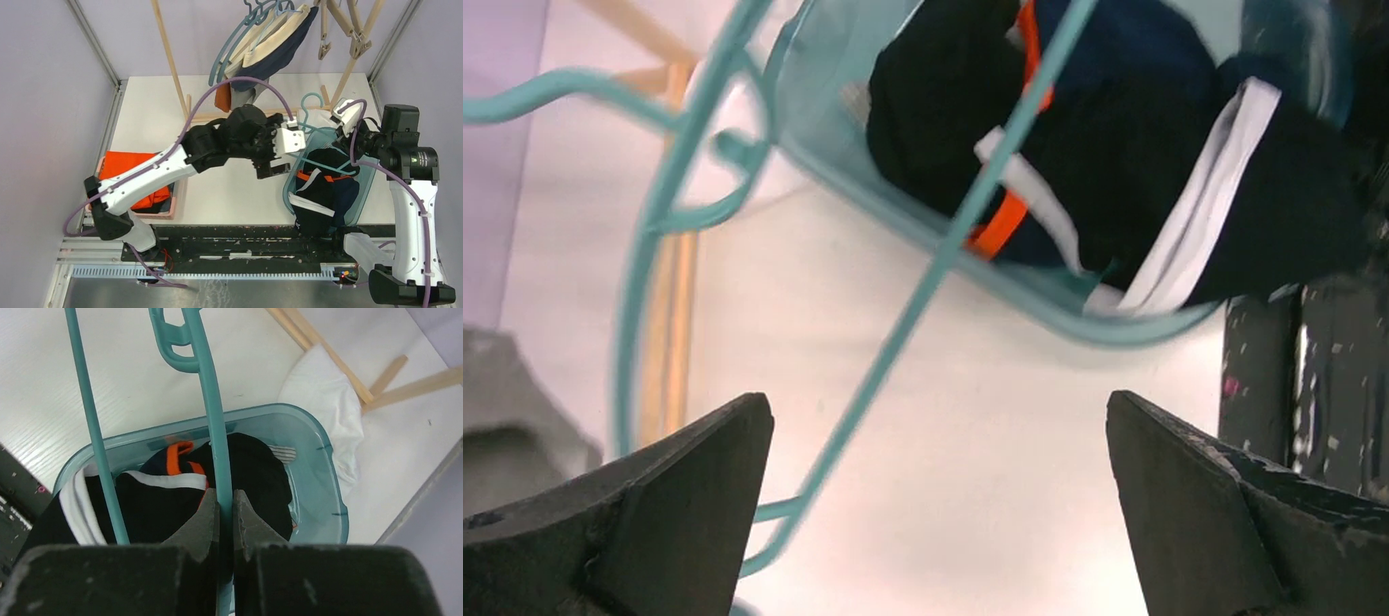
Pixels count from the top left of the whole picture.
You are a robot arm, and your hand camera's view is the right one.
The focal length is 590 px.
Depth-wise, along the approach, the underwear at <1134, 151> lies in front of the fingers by 212 mm.
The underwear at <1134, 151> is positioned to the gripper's right.
